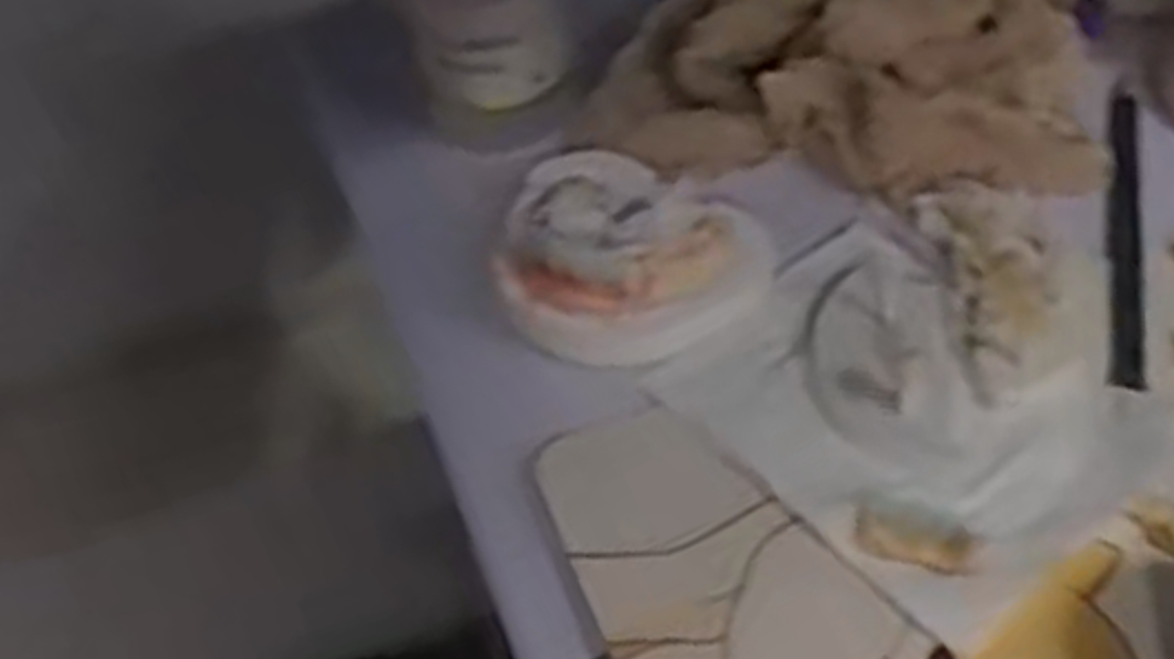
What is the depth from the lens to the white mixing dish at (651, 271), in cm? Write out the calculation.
Opposite edges: (491, 258), (776, 257)
Actual span across the line of sight ≈ 8.3 cm
Span in pixels = √((776 − 491)² + (258 − 257)²) = 285 px
Focal length ≈ 1460 px
Distance from the camera = focal length × actual span ÷ span in pixels = 1460 × 8.3 ÷ 285 = 42.5 cm
